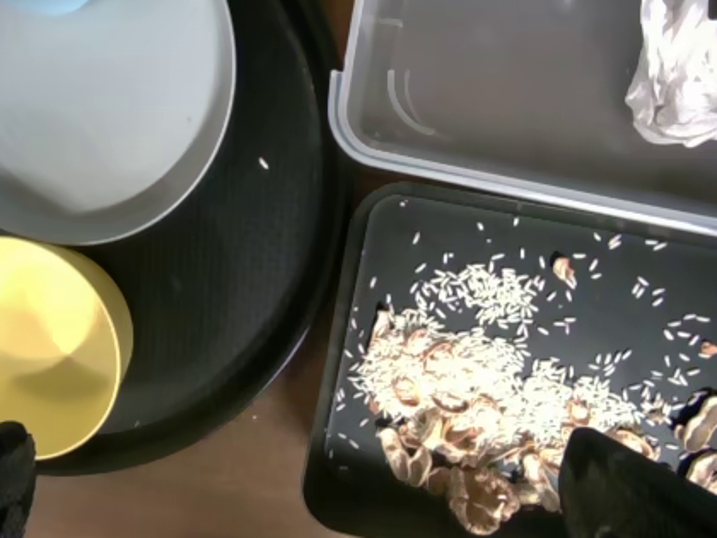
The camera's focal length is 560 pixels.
If an object sitting exactly at the photo's centre swapped places with the crumpled white paper napkin @ column 683, row 57, which way would that object move, left or right?
=> Right.
Would tapping the beige crumbly food scraps @ column 502, row 398 from the left move it closer to the middle of the image?
=> No.
